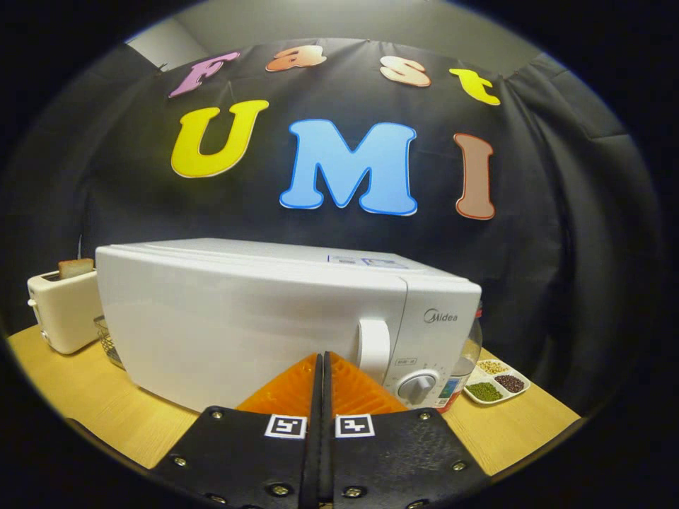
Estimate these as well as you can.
Check which of the point at column 479, row 369 and the point at column 176, row 286 is farther from the camera.
[A] the point at column 479, row 369
[B] the point at column 176, row 286

A

Check which of the point at column 257, row 364 and the point at column 375, row 416 is farther from the camera.
[A] the point at column 257, row 364
[B] the point at column 375, row 416

A

Check which of the point at column 504, row 316 and the point at column 146, row 352 is farther from the camera.
[A] the point at column 504, row 316
[B] the point at column 146, row 352

A

What's the camera's distance to the point at column 335, row 241?
[A] 55.4 cm
[B] 37.9 cm
[C] 81.0 cm
[D] 25.9 cm

A

The point at column 146, row 352 is how far from the point at column 176, row 286?
[A] 16.7 cm
[B] 35.9 cm
[C] 11.4 cm
[D] 24.5 cm

C

